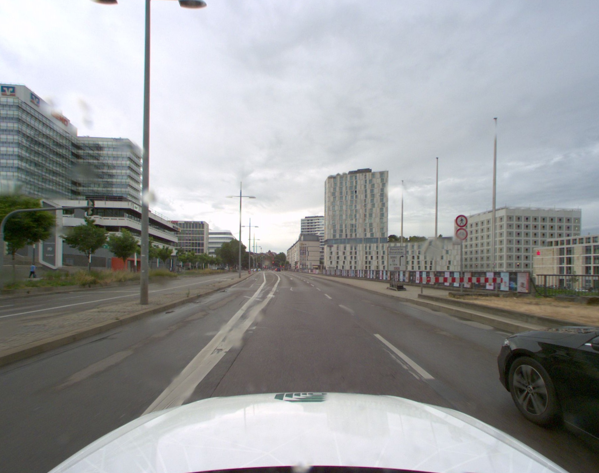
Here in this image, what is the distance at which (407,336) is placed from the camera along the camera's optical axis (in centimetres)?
684

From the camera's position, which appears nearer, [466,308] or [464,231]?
[466,308]

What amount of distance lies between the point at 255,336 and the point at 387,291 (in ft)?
43.5

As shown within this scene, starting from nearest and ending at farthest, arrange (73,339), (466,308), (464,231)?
(73,339), (466,308), (464,231)

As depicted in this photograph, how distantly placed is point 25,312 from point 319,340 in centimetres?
1158

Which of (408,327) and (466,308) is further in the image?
(466,308)

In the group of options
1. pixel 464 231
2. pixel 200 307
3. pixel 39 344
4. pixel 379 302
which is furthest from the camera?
pixel 464 231

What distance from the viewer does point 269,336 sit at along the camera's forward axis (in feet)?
23.1

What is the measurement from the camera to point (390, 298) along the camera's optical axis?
49.6ft

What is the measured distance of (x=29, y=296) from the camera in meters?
19.7

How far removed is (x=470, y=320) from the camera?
29.1ft

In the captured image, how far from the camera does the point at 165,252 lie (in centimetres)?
5445

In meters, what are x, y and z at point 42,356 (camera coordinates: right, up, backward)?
(-4.63, -2.14, -5.56)

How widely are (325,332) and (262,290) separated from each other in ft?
50.2

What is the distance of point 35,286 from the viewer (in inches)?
844

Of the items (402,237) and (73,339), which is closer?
(73,339)

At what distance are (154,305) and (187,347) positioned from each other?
663cm

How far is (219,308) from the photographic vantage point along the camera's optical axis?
12087mm

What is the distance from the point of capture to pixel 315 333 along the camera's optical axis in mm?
7237

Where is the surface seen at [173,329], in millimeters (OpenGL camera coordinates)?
(-3200, -2336, -7960)

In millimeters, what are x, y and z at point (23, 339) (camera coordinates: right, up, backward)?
(-5266, -1949, -5922)

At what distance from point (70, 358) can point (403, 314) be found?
8820mm

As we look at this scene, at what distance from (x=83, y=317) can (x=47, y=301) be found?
9.90 m
